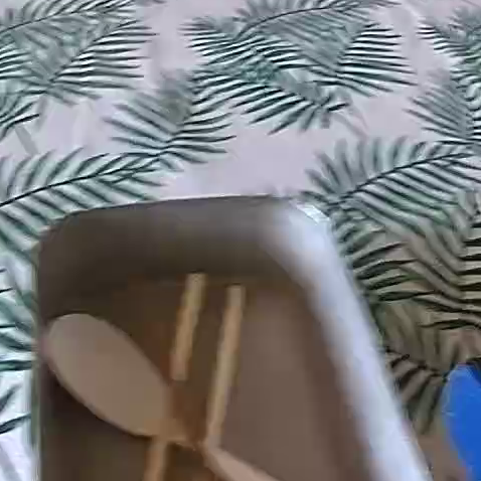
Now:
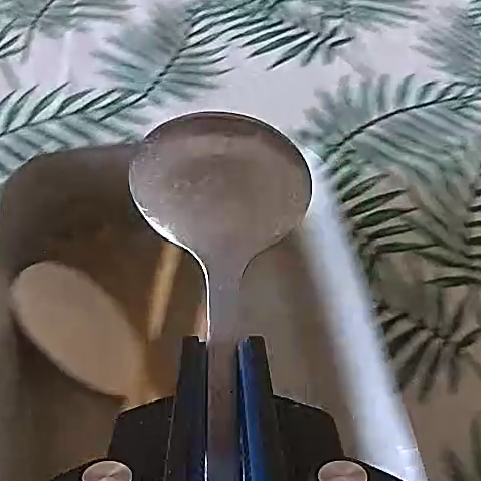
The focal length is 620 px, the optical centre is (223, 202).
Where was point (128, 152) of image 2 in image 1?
[148, 216]
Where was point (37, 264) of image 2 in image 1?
[66, 316]
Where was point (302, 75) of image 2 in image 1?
[302, 139]
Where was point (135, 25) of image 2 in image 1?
[143, 93]
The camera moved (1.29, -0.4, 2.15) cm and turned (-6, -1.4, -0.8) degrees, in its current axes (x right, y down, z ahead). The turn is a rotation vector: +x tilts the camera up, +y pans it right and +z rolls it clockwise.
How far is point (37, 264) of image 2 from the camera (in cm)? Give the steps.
Match in image 1: (66, 316)
Lens distortion: too large to triangulate
Estimated depth ≈ 22.8 cm
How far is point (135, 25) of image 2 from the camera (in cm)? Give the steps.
Match in image 1: (143, 93)
Lens distortion: too large to triangulate
Estimated depth ≈ 37.3 cm
